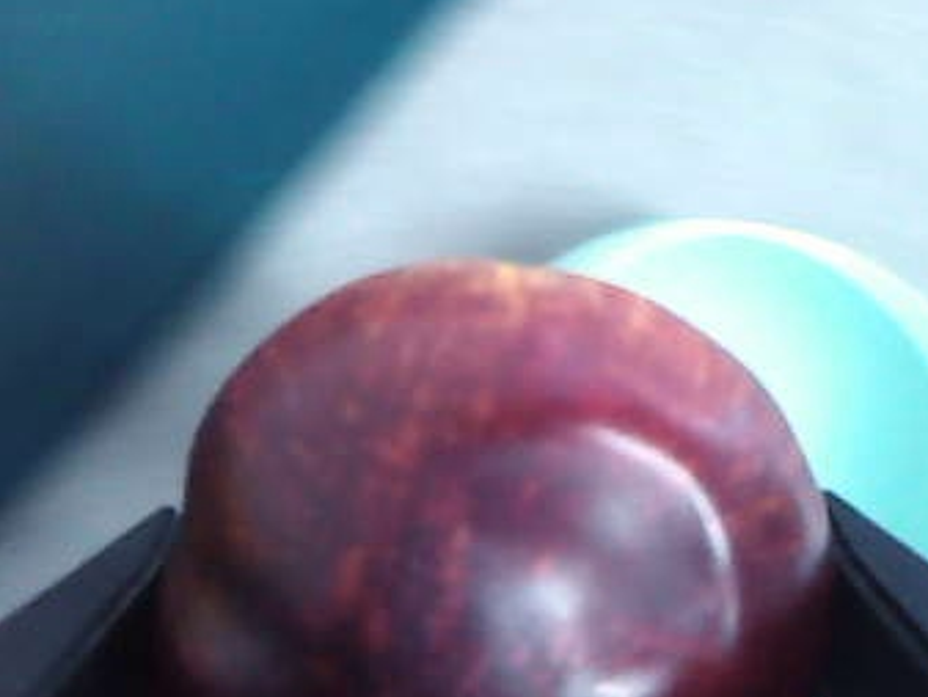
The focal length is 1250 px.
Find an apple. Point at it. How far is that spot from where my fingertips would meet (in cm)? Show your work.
Where the fingertips would meet: at (510, 536), depth ≈ 12.3 cm
Apple: at (499, 577), depth ≈ 8.8 cm
Forward = object depth - fingertip depth = 8.8 - 12.3 = -3.5 cm
Right of the fingertips ≈ -0.1 cm
Down from the fingertips ≈ -0.6 cm
Distance = √(forward² + right² + down²) = √((-3.5)² + (-0.1)² + (-0.6)²) = 3.6 cm
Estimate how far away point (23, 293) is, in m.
0.31
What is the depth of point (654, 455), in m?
0.09
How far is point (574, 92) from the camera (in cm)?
36.2
